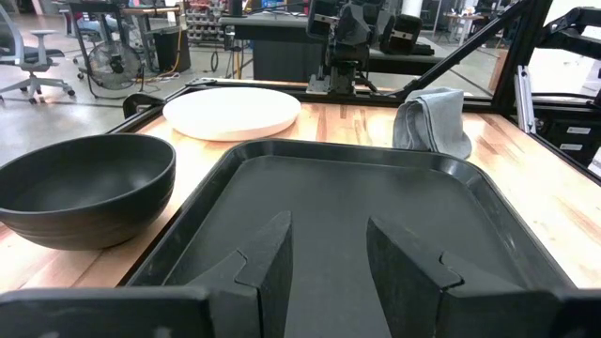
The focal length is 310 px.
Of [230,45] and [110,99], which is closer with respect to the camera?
[230,45]

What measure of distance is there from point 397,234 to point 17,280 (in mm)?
331

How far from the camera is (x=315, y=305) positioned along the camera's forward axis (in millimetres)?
250

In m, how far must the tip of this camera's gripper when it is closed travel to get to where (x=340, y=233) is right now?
0.221

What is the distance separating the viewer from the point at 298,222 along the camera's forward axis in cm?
33.7

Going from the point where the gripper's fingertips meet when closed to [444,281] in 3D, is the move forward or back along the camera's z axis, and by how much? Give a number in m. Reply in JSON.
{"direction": "back", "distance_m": 0.049}

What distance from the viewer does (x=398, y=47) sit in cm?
53.1

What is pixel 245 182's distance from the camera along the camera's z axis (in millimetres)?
398

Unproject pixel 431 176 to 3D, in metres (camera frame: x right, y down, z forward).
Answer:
(0.181, 0.007, 0.428)

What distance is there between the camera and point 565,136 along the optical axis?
0.699m

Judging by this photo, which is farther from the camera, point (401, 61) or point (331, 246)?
point (401, 61)

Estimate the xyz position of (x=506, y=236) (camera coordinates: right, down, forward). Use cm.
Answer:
(21.5, 6.8, 31.8)

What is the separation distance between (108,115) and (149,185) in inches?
116.82

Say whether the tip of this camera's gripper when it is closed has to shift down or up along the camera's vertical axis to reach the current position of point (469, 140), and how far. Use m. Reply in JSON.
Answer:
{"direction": "up", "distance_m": 0.072}

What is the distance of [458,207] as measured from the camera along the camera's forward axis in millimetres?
368

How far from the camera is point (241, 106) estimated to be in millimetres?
650

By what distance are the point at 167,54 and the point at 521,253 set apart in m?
4.469

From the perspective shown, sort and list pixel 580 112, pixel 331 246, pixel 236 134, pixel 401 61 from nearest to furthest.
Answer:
pixel 331 246 < pixel 236 134 < pixel 580 112 < pixel 401 61

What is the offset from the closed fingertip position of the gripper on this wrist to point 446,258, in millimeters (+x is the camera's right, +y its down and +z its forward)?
(23, 1, -39)

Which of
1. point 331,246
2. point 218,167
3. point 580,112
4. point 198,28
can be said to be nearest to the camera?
point 331,246

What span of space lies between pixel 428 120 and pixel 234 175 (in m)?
0.308

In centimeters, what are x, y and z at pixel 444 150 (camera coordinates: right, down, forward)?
(22.7, -3.4, 48.6)

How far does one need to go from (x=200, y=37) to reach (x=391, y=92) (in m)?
4.800

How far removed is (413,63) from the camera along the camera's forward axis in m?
0.936

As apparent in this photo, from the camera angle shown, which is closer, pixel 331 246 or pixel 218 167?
pixel 331 246

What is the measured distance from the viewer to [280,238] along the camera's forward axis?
0.271 feet

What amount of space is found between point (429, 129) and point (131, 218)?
1.392ft
